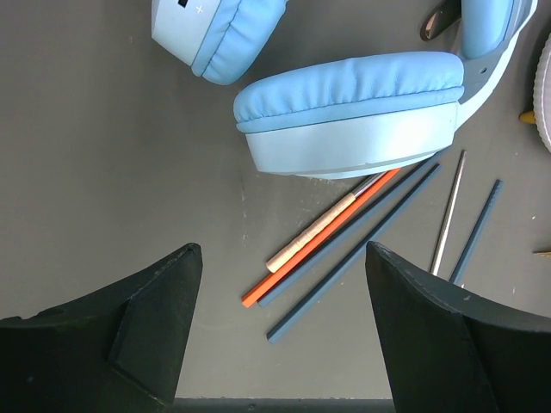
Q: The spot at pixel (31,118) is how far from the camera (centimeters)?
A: The camera is 18.4 centimeters from the spot at pixel (31,118).
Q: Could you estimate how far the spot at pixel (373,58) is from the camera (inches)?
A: The camera is 5.4 inches from the spot at pixel (373,58).
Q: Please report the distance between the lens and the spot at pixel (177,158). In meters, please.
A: 0.209 meters from the camera.
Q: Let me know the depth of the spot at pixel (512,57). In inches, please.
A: 9.9 inches or so.
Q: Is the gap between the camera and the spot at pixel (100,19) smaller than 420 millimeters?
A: yes
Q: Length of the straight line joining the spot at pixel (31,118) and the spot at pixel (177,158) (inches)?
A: Just about 3.2 inches.
